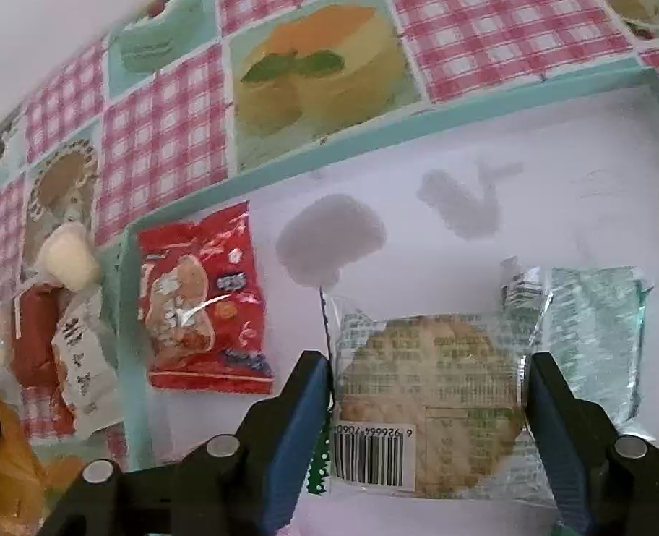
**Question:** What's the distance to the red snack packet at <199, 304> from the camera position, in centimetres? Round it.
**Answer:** 20

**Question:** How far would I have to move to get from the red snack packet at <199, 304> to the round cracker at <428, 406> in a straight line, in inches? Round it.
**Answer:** 5

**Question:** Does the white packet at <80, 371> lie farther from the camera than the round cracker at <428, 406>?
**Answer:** Yes.

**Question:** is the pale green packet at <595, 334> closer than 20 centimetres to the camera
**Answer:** Yes.

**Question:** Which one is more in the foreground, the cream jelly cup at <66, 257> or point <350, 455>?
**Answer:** point <350, 455>

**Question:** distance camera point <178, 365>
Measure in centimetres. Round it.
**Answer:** 21

